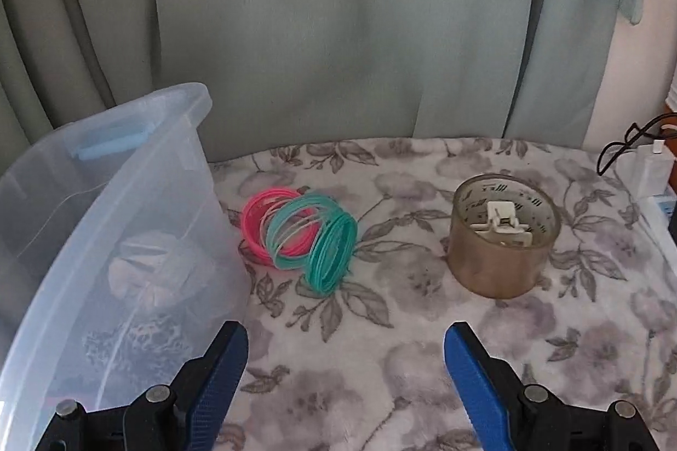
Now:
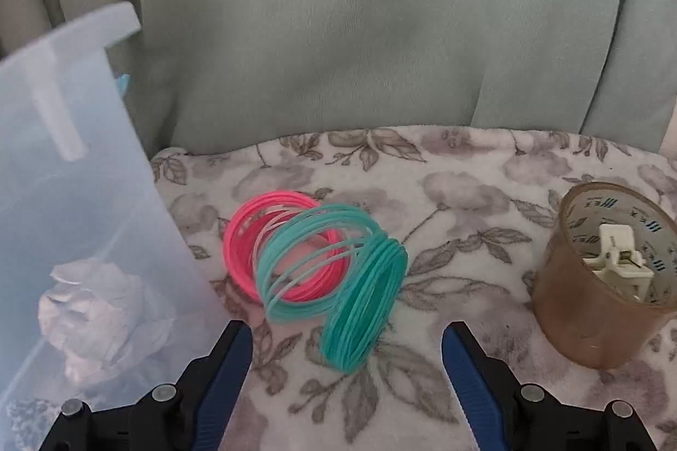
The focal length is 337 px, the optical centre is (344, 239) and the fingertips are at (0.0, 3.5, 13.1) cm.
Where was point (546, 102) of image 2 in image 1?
[470, 115]
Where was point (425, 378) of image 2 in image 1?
[372, 301]
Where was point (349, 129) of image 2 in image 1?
[322, 142]
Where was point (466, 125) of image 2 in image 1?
[409, 136]
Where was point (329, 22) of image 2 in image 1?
[306, 64]
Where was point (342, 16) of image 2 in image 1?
[316, 59]
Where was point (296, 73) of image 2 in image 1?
[282, 101]
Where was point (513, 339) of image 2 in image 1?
[430, 278]
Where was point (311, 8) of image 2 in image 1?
[293, 54]
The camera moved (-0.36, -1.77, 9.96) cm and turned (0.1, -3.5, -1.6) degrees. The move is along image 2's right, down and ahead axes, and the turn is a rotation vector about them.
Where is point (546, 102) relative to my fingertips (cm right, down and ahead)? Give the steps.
Match in image 1: (470, 115)
Lens distortion: too large to triangulate
Depth: about 22.3 cm
Right of the camera: about 16.6 cm
Down from the camera: about -11.3 cm
Offset = (right, down, depth) - fingertips = (16.6, -11.3, 22.3) - (0.0, 3.5, 13.1) = (16.6, -14.8, 9.2) cm
Is that point where the fingertips would close? no
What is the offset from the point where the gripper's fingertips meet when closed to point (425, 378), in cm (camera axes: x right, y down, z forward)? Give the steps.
Match in image 1: (372, 301)
Lens distortion: too large to triangulate
Depth: about 14.5 cm
Right of the camera: about 3.8 cm
Down from the camera: about 6.5 cm
Offset = (right, down, depth) - fingertips = (3.8, 6.5, 14.5) - (0.0, 3.5, 13.1) = (3.8, 3.0, 1.4) cm
Is that point where the fingertips would close? no
